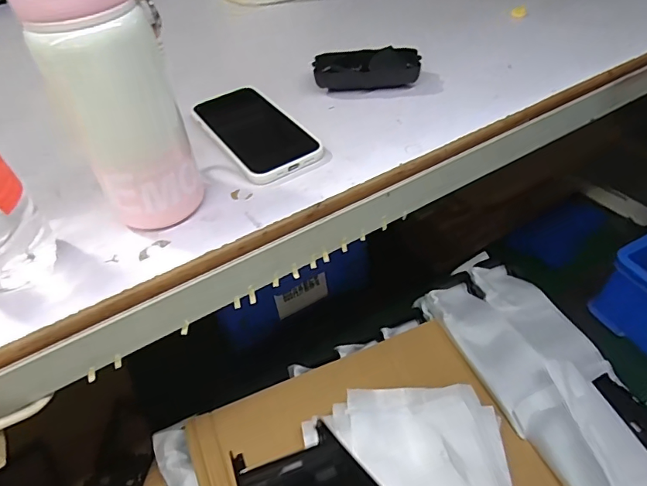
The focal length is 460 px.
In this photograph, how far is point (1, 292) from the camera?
0.327 m

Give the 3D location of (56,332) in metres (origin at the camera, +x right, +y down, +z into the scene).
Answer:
(-0.176, 0.059, 0.302)

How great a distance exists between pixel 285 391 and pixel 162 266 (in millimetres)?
416

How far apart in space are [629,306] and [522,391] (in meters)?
0.267

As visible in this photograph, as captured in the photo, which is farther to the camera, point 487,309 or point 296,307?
point 296,307

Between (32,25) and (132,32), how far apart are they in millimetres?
53

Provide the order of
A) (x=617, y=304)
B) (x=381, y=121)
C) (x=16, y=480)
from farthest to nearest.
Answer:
(x=617, y=304), (x=16, y=480), (x=381, y=121)

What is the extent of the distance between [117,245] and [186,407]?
48.3 cm

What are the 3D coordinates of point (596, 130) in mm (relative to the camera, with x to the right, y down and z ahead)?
(648, -267, 1089)

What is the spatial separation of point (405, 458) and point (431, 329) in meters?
0.252

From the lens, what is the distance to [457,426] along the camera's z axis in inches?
21.13

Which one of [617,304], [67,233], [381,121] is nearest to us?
[67,233]

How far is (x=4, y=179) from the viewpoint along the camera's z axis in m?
0.295

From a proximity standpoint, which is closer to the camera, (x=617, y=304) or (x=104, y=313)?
(x=104, y=313)

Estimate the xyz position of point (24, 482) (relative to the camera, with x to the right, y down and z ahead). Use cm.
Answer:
(-43.4, 34.8, 66.6)

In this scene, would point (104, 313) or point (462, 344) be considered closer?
point (104, 313)

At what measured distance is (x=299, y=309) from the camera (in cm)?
83.3

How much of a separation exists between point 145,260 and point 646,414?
27.26 inches

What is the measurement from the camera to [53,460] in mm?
685

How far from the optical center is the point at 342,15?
2.281ft

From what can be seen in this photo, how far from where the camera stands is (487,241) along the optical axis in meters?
0.894

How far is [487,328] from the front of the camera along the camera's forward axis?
0.718 metres

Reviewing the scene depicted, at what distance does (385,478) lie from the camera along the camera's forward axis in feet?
1.787
